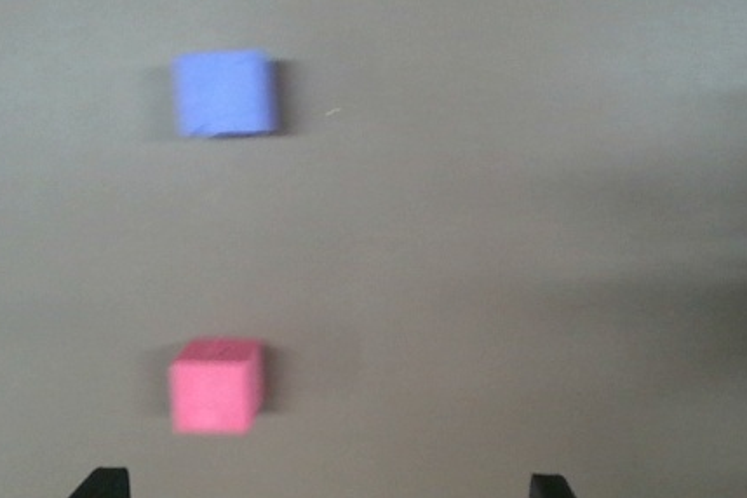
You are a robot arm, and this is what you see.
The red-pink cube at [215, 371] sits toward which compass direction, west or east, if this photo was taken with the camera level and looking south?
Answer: east
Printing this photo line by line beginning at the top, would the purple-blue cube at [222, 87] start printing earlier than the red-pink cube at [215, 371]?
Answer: yes
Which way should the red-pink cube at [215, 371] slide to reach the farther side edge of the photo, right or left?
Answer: right
